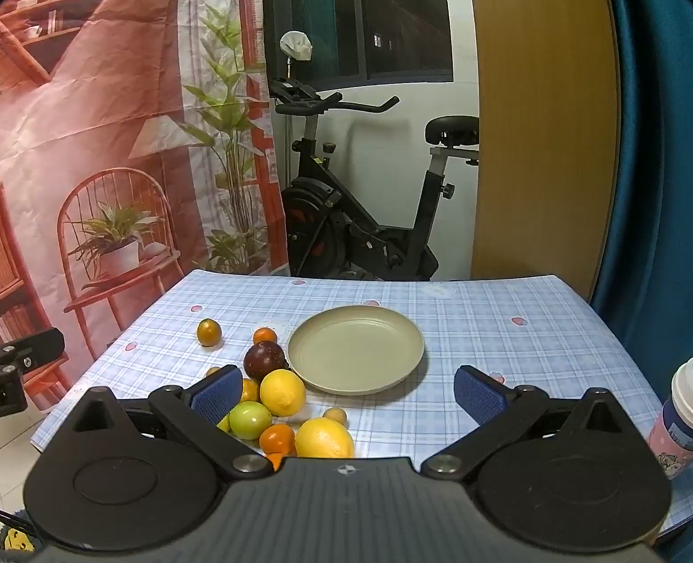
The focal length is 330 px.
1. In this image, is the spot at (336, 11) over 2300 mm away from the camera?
No
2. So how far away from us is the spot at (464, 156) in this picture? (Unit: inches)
37.8 in
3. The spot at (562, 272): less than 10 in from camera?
No
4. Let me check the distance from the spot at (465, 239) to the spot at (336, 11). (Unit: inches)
55.6 in
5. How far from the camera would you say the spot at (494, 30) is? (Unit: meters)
0.487 m
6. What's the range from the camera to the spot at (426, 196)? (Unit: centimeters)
108.7 cm
